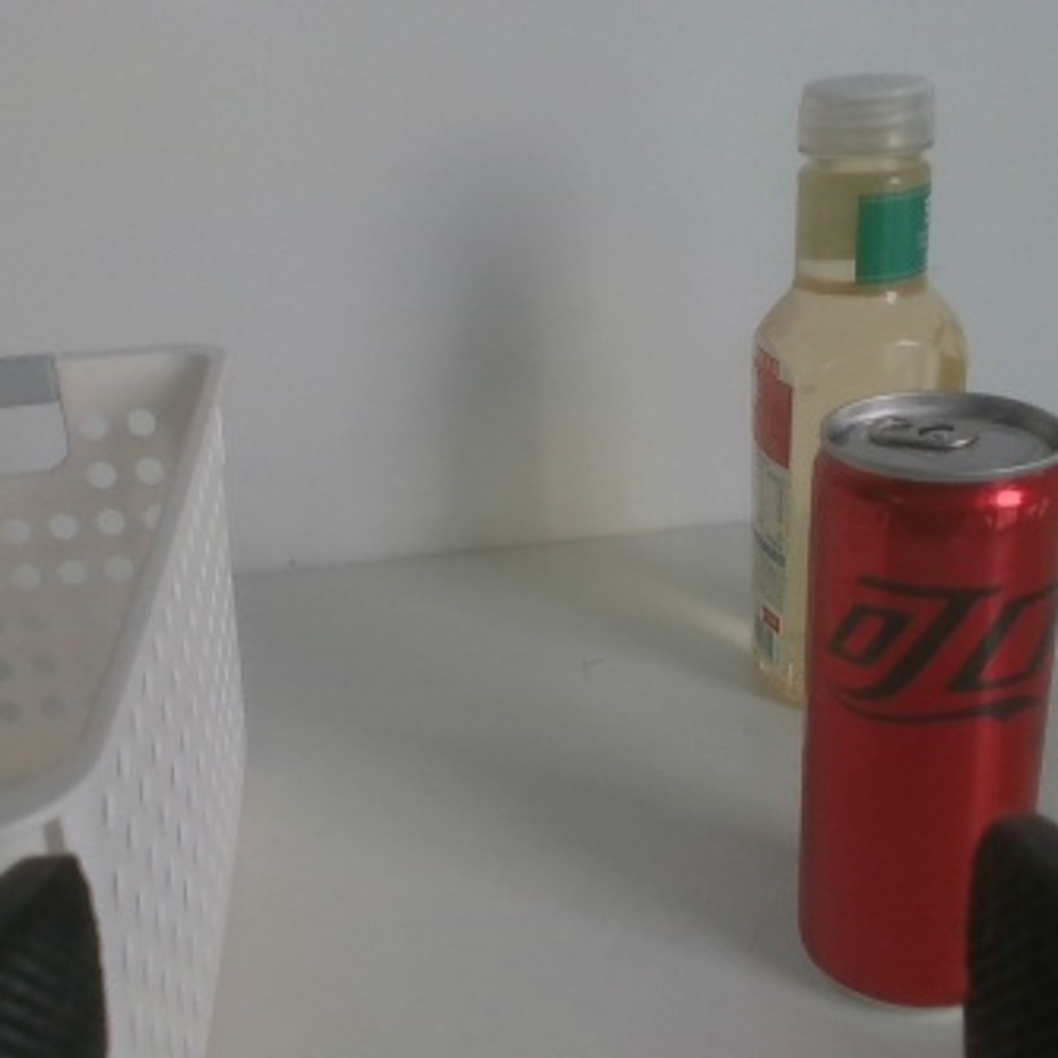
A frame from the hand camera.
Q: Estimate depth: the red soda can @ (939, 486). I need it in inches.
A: 12 inches from the camera.
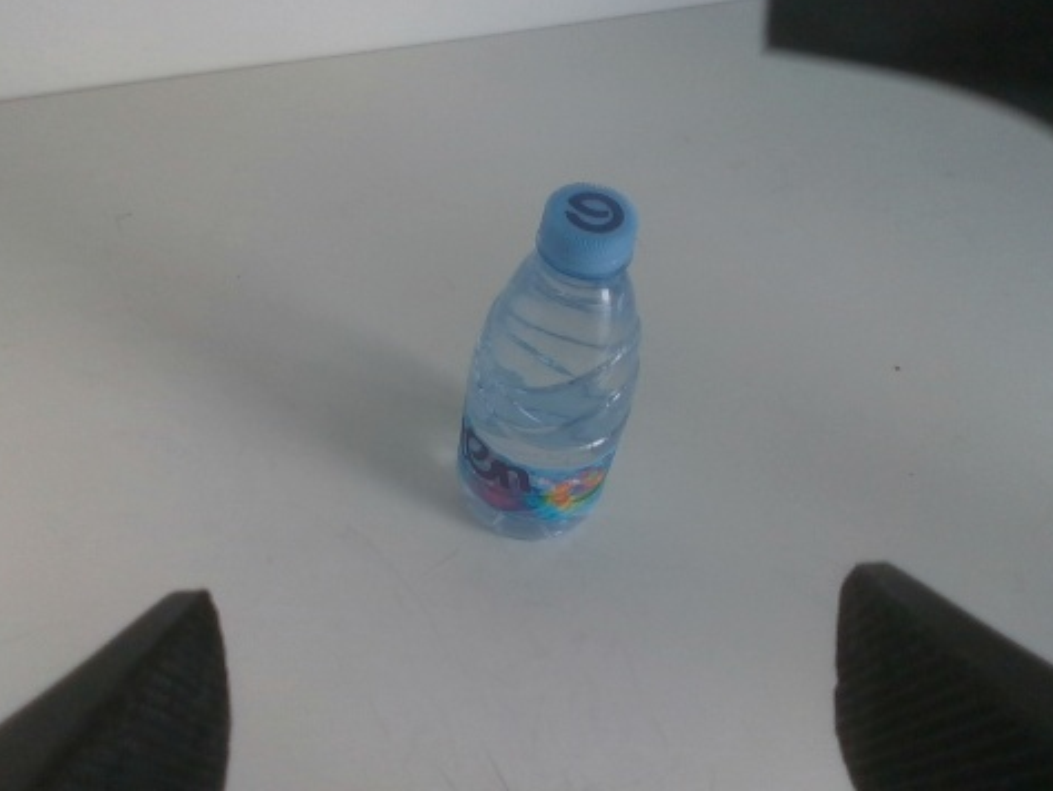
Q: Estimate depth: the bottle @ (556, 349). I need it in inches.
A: 13 inches from the camera.
